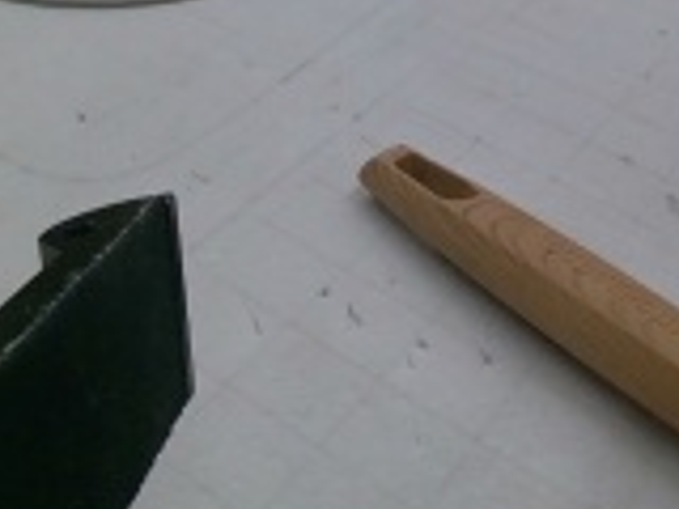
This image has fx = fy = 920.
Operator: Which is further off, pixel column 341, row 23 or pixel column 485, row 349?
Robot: pixel column 341, row 23
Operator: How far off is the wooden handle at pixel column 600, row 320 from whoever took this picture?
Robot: 7.1 inches
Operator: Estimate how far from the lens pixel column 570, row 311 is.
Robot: 7.3 inches
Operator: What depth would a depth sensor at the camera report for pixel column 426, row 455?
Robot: 6.9 inches
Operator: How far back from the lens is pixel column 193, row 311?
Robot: 7.8 inches
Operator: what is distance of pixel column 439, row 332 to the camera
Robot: 7.8 inches
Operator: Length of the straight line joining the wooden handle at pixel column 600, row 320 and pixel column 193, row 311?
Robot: 3.3 inches
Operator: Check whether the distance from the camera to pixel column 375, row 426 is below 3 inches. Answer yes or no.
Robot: no
